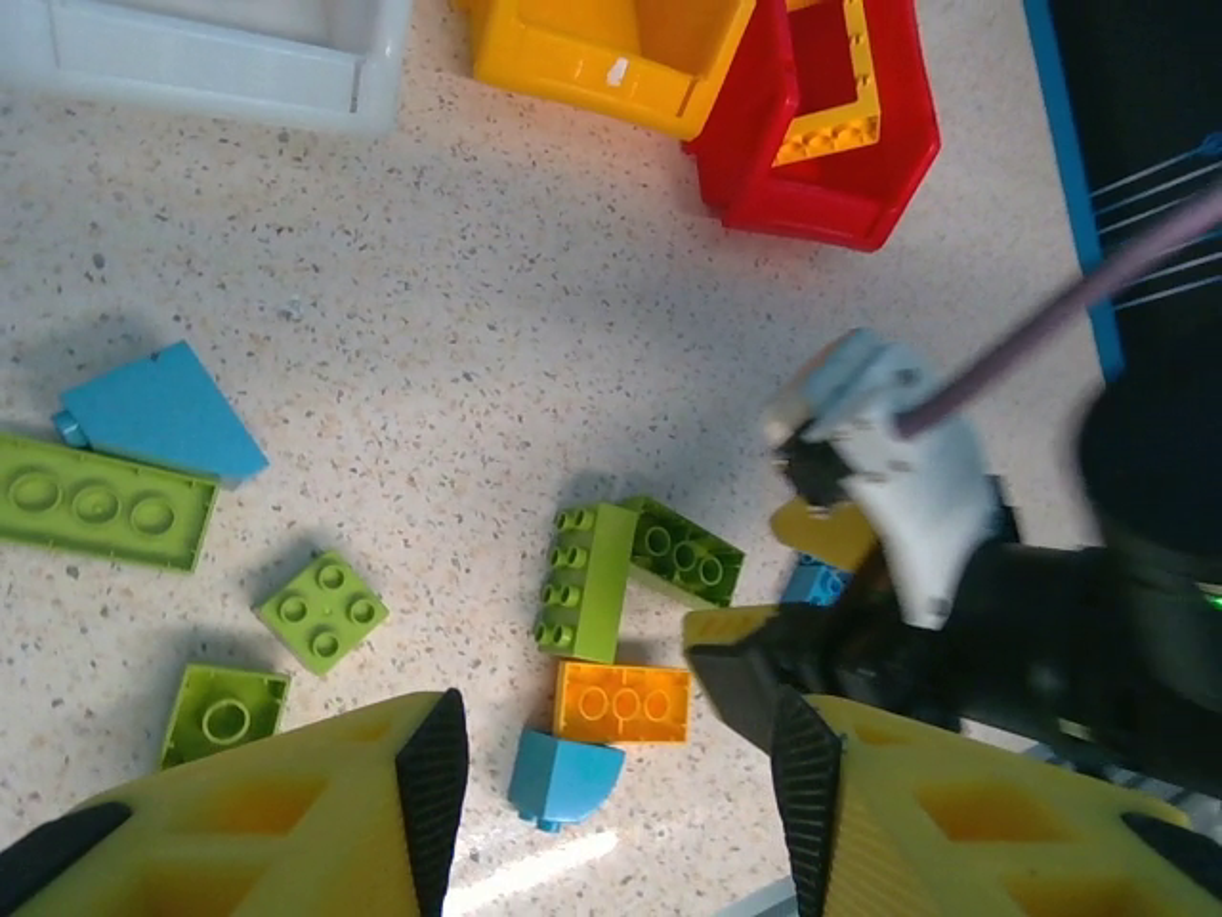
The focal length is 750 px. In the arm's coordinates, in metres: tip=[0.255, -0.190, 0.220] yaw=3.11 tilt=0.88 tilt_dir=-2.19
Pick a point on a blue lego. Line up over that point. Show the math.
Blue lego: pixel (155, 411)
Spot straight below the gripper: (308, 660)
Error right in the picture ≈ -0.054 m
Error up in the picture ≈ 0.074 m
Picture right, in the arm's axes = (cos(yaw), sin(yaw)) = (cos(3.11), sin(3.11)) = (-1.000, 0.032)
Picture up, in the arm's axes = (-sin(yaw), cos(yaw)) = (-0.032, -1.000)
Move = error right × picture right + error up × picture up = -0.054 × (-1.000, 0.032) + 0.074 × (-0.032, -1.000) = (0.052, -0.076) m
New position = tip + move = (0.255, -0.190) + (0.052, -0.076) = (0.307, -0.266) m
Distance to move = √(0.052² + (-0.076)²) = 0.092 m
Lined up already (within 0.02 m)? 0.092 ≥ 0.02, so no
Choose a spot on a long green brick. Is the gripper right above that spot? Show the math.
Long green brick: pixel (587, 583)
Spot straight below the gripper: (308, 660)
Error right in the picture ≈ 0.101 m
Error up in the picture ≈ 0.028 m
Picture right, in the arm's axes = (cos(yaw), sin(yaw)) = (cos(3.11), sin(3.11)) = (-1.000, 0.032)
Picture up, in the arm's axes = (-sin(yaw), cos(yaw)) = (-0.032, -1.000)
Move = error right × picture right + error up × picture up = 0.101 × (-1.000, 0.032) + 0.028 × (-0.032, -1.000) = (-0.102, -0.025) m
New position = tip + move = (0.255, -0.190) + (-0.102, -0.025) = (0.153, -0.215) m
Distance to move = √((-0.102)² + (-0.025)²) = 0.105 m
Lined up (within 0.02 m)? 0.105 ≥ 0.02, so no
